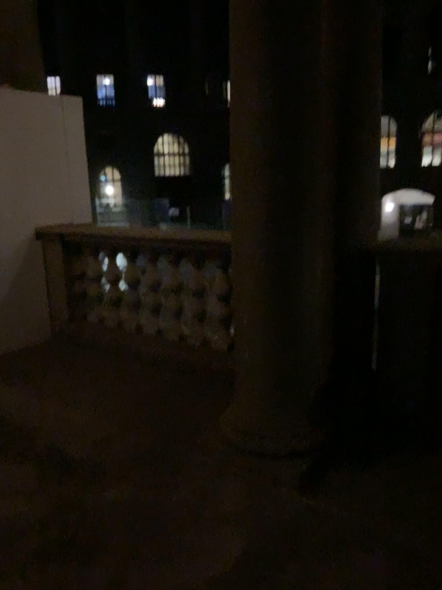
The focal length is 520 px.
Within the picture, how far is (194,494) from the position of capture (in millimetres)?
2312

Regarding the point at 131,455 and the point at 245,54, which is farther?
the point at 131,455

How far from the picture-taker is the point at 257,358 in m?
2.41

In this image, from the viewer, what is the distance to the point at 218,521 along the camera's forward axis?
2.13 metres

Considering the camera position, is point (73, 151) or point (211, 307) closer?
point (211, 307)

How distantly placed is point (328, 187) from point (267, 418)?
119 centimetres

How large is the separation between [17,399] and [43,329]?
4.20 feet

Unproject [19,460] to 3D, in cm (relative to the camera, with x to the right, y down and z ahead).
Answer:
(-102, 83, 263)

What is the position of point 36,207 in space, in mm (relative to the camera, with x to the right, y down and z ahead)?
(-1558, -740, 4379)

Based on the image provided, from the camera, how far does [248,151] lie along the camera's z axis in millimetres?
2207

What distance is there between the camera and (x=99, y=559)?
6.25 feet

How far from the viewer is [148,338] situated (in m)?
3.97

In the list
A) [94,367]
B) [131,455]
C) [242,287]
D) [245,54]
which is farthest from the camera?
[94,367]

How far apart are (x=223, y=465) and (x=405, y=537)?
0.85 metres

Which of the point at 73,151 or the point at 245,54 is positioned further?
the point at 73,151

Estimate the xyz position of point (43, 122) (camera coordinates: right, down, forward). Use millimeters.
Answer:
(-1476, -1439, 4316)

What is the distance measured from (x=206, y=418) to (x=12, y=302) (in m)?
2.17

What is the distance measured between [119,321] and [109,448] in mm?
1624

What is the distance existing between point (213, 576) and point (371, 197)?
6.50ft

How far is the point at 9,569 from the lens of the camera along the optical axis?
1.87 metres

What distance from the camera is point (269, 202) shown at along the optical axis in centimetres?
223

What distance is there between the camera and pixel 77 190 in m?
4.65

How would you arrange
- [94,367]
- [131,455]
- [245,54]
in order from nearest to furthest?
[245,54]
[131,455]
[94,367]
